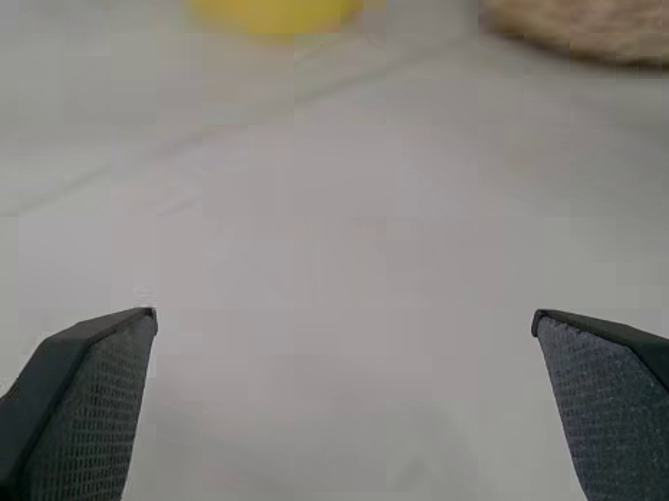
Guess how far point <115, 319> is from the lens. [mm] 91
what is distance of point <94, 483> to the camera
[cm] 7.0
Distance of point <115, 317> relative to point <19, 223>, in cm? 14.9
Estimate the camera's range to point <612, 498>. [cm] 8.0
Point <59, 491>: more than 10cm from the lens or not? No
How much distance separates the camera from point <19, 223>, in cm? 21.3
